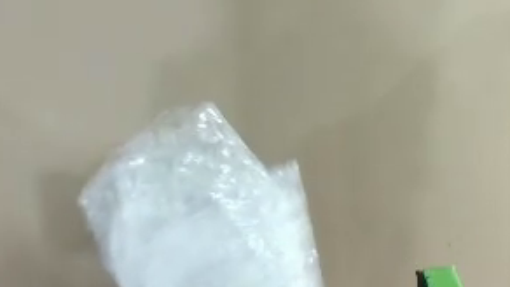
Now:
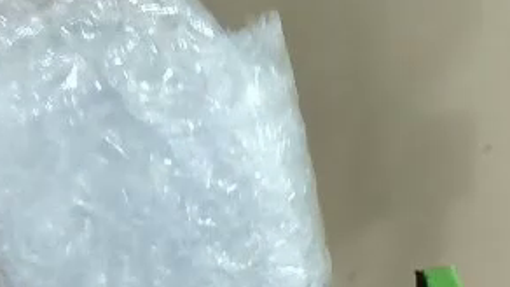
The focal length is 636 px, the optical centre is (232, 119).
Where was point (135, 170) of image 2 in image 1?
[219, 242]
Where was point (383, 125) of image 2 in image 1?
[370, 228]
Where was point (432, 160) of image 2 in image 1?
[406, 252]
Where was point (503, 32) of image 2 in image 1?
[456, 161]
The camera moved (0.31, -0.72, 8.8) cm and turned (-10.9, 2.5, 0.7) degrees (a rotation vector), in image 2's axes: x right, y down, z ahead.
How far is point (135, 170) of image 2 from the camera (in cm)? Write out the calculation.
Match in image 1: (219, 242)
Lens distortion: small
With the camera's turn undone = (219, 242) rotated by (10.9, -2.5, -0.7) degrees = (192, 120)
Shift in x = 192 - 135 = 57 px
Pixels from centre = 192 - 232 = -40 px
Depth = (focal length * move right - pixels from centre * move ahead) / shift = (636 * 0.31 - (-40) * 8.8) / 57 = (197.16 - (-352)) / 57 = 549.16 / 57 = 9.6 cm
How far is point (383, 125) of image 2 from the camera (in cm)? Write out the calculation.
Match in image 1: (370, 228)
Lens distortion: small
With the camera's turn undone = (370, 228) rotated by (10.9, -2.5, -0.7) degrees = (340, 104)
Shift in x = 340 - 383 = -43 px
Pixels from centre = 340 - 232 = 108 px
Depth = (focal length * move right - pixels from centre * move ahead) / shift = (636 * 0.31 - 108 * 8.8) / (-43) = (197.16 - 950.4) / (-43) = -753.24 / (-43) = 17.5 cm
